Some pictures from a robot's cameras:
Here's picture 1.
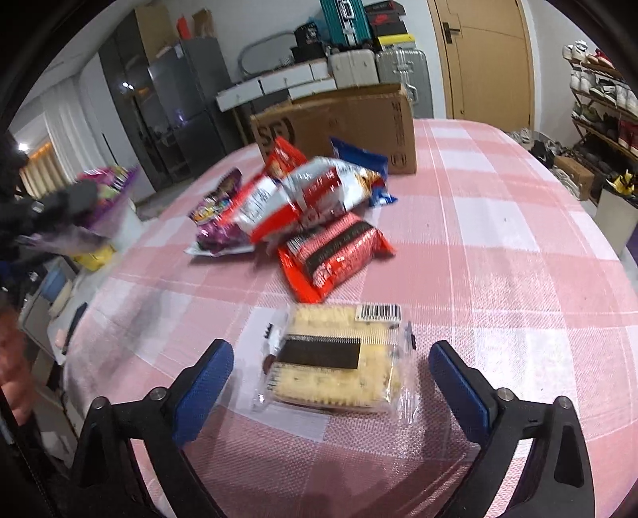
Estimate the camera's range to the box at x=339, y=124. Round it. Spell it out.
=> Ten inches
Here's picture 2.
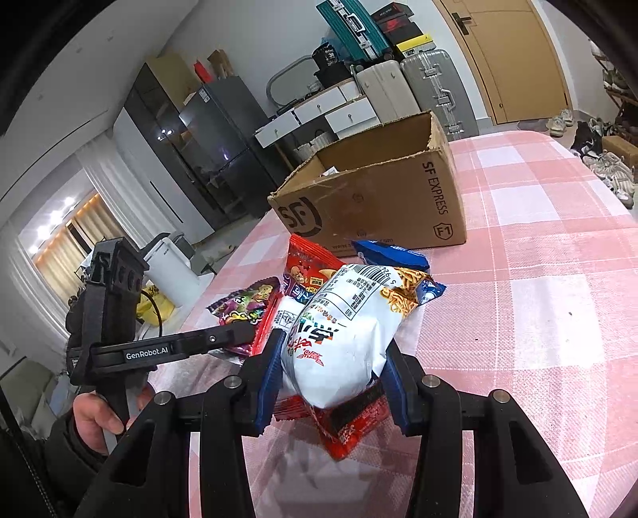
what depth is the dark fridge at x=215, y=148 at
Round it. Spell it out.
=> Eighty-seven inches
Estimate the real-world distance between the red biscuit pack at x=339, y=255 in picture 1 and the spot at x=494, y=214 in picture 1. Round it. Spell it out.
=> Seven inches
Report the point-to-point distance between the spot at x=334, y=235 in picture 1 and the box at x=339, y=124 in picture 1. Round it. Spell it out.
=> Seven inches
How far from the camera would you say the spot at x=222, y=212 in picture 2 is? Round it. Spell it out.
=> One hundred twenty inches
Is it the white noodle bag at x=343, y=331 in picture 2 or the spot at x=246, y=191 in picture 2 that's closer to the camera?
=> The white noodle bag at x=343, y=331 in picture 2
